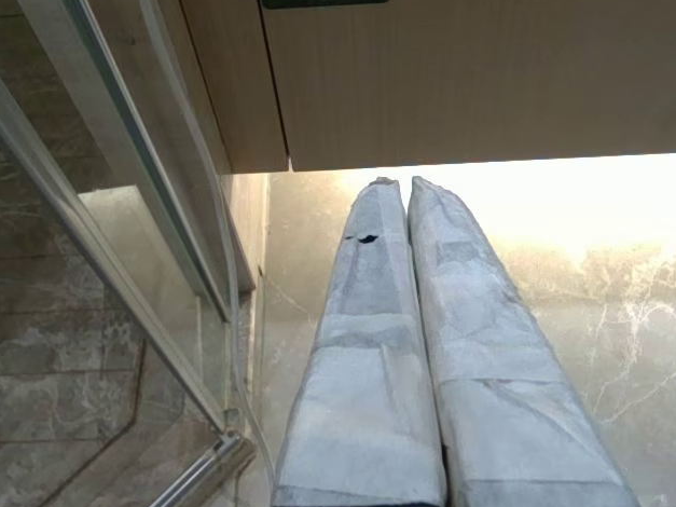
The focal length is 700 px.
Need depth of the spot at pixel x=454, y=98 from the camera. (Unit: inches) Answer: 22.2
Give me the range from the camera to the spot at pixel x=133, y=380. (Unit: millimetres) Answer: 684
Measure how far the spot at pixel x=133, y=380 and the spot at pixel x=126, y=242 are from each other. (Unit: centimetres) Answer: 27.8
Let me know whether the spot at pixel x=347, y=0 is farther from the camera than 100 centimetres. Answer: No
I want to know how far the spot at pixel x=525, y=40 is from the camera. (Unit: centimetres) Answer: 51.4
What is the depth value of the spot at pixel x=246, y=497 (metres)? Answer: 0.636
